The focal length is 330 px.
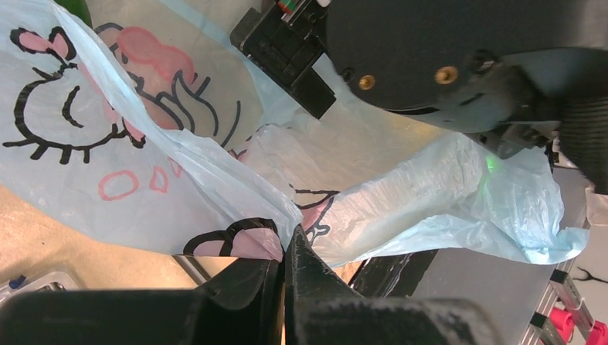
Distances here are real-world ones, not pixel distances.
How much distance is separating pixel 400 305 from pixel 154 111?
29.7cm

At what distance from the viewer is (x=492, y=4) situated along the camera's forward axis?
0.232ft

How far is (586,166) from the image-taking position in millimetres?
100

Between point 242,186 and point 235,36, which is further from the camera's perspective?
point 235,36

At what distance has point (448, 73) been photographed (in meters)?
0.079

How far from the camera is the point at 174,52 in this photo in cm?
29.2

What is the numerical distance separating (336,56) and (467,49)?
3.8cm

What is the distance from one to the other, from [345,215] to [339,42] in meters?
0.096

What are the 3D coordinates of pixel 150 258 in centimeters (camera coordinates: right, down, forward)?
(-14.0, 7.8, 30.1)

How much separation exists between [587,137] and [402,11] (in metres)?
0.066

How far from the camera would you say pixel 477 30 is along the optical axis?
7.3 centimetres

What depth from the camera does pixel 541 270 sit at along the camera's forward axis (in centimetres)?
71.8

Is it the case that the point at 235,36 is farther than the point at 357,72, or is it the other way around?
the point at 235,36

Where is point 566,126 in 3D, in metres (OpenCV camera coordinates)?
(0.080, -0.014, 0.100)

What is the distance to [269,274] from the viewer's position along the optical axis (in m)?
0.089

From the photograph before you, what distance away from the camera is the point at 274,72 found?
0.197 metres

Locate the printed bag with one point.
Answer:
[127, 163]

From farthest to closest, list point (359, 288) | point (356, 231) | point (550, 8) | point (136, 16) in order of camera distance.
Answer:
1. point (359, 288)
2. point (136, 16)
3. point (356, 231)
4. point (550, 8)
